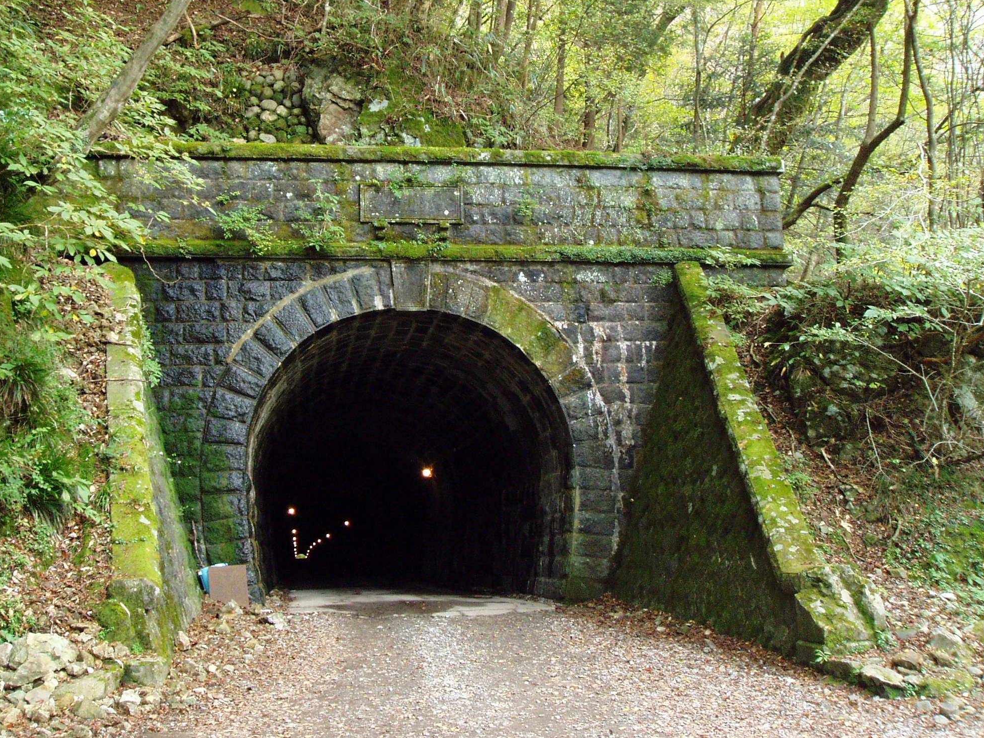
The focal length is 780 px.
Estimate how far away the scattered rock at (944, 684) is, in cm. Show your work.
Opposite edges: (919, 688), (975, 679)
Real size ≈ 33.2 cm
Apparent size = √((975 − 919)² + (688 − 679)²) = 57 px
Depth = focal length × real size / apparent size = 780 × 33.2 / 57 = 454.3 cm
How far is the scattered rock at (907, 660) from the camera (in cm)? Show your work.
Opposite edges: (891, 657), (923, 663)
Real size ≈ 20.0 cm
Apparent size = √((923 − 891)² + (663 − 657)²) = 33 px
Depth = focal length × real size / apparent size = 780 × 20.0 / 33 = 472.7 cm
